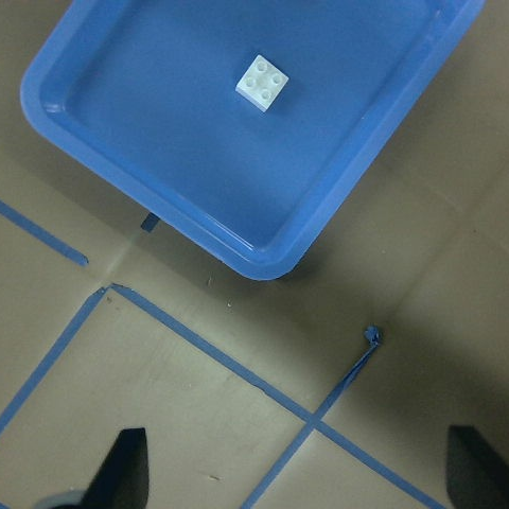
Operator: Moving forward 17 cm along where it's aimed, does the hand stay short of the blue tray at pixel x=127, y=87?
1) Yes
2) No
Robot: 1) Yes
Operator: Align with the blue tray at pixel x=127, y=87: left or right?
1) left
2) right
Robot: 1) left
